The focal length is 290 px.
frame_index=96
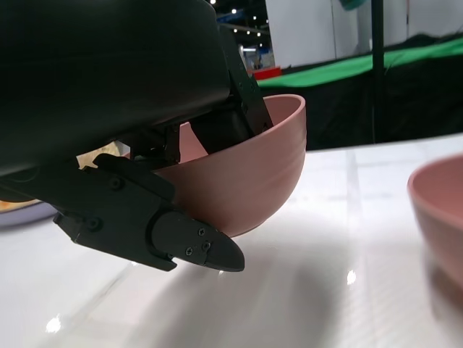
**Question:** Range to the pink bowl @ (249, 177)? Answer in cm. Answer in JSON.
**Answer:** {"result_cm": 12.0}

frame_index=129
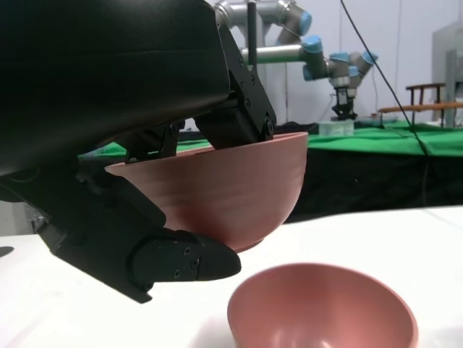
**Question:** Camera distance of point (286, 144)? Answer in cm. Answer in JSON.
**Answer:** {"result_cm": 12.8}

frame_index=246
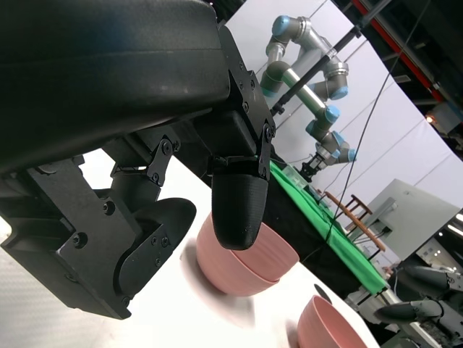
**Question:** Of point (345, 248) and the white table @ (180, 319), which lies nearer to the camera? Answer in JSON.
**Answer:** {"result": "white table @ (180, 319)"}

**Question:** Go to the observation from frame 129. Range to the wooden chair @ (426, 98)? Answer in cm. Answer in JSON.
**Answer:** {"result_cm": 118.5}

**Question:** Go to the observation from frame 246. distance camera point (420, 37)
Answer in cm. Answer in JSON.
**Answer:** {"result_cm": 366.9}

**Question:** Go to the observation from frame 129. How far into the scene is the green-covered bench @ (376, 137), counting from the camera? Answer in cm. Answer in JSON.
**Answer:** {"result_cm": 89.1}

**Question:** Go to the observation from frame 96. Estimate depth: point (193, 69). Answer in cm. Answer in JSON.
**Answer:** {"result_cm": 7.8}

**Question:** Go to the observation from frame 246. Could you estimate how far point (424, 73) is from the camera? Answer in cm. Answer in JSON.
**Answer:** {"result_cm": 379.8}

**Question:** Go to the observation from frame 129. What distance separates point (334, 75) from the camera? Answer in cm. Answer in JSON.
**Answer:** {"result_cm": 123.5}

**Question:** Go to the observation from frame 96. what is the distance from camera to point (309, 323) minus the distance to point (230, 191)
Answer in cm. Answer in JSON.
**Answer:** {"result_cm": 2.9}

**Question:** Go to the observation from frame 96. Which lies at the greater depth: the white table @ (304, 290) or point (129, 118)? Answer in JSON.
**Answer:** {"result": "white table @ (304, 290)"}

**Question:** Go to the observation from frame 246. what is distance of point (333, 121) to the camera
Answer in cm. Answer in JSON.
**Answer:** {"result_cm": 136.7}

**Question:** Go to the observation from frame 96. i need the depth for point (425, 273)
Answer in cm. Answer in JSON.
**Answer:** {"result_cm": 16.9}

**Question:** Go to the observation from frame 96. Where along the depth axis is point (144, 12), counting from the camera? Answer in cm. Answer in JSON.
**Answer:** {"result_cm": 6.5}

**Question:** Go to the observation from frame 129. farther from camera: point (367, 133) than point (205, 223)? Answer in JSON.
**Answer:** {"result": true}

